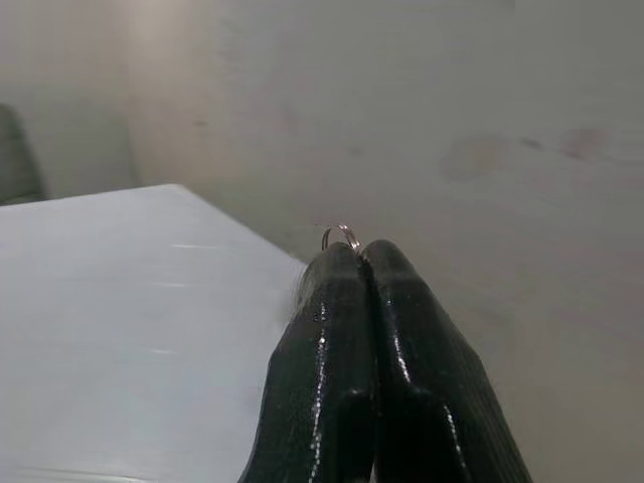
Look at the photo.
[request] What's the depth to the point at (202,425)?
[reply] 22.9 cm
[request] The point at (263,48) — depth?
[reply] 74.1 cm
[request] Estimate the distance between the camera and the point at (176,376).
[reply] 26.8 cm
